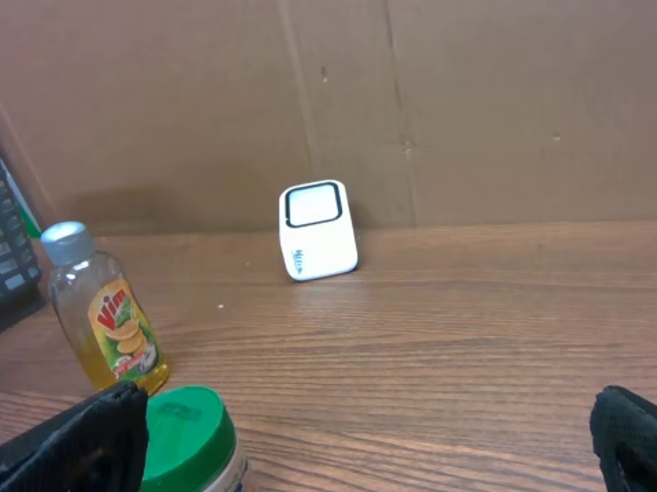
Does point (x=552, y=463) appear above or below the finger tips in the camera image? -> below
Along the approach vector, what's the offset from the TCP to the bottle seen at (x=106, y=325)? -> 23.3 centimetres
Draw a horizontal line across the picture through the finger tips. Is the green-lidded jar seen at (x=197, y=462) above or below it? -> below
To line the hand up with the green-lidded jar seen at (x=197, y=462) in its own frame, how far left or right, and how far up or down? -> 9.4 centimetres left; 12.5 centimetres down
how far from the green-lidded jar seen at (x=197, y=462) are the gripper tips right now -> 17.8 centimetres
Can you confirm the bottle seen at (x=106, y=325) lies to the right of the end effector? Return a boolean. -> false
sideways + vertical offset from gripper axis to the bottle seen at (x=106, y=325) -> 23.1 centimetres left; 14.4 centimetres down
